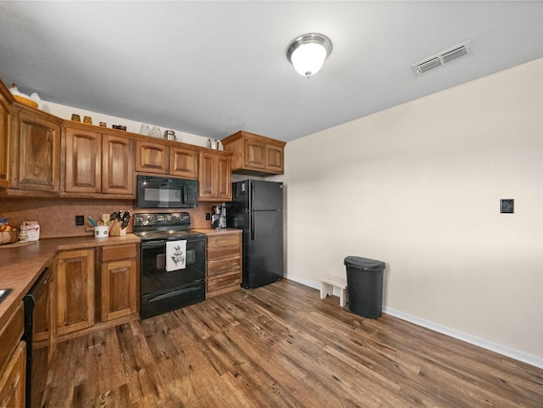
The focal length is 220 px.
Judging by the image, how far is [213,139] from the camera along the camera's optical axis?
345 centimetres

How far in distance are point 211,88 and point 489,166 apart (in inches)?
107

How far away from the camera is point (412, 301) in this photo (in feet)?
8.12

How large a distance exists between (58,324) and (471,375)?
3480 millimetres

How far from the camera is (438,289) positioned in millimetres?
2317

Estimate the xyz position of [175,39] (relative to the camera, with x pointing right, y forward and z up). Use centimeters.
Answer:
(-69, 152, 117)

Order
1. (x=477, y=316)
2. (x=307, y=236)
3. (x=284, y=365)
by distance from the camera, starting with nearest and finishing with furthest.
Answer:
(x=284, y=365), (x=477, y=316), (x=307, y=236)

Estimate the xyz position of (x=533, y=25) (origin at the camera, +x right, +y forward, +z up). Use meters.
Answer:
(1.74, 1.51, 1.19)

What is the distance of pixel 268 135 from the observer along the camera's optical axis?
3551 millimetres

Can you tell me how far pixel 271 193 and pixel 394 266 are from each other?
1.94 metres

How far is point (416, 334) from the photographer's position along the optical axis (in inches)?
88.0

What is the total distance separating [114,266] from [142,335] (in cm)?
75

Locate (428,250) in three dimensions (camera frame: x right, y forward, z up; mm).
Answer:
(1670, 2385, -498)

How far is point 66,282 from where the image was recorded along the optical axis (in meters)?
1.93

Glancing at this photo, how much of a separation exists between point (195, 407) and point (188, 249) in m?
1.60

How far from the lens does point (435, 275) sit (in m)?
2.34

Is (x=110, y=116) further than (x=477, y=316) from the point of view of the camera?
Yes

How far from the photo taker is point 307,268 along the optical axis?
3.55 meters

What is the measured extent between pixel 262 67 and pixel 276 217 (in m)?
2.25

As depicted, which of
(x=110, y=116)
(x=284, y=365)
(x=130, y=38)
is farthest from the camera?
(x=110, y=116)

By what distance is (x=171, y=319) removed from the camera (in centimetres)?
238

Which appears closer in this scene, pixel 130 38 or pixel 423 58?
pixel 130 38
